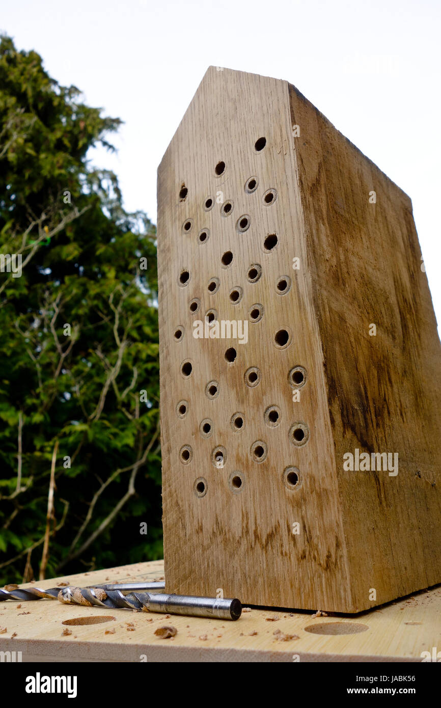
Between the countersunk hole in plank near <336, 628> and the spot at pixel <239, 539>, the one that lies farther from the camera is the spot at pixel <239, 539>.
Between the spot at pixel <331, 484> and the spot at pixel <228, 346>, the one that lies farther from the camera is the spot at pixel <228, 346>.
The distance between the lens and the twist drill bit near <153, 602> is 42.6 centimeters.
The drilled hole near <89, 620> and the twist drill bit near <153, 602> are 3.4 centimeters apart.
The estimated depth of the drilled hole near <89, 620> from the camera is 41.9 centimeters.
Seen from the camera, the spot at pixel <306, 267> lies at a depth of 43.7 centimeters.
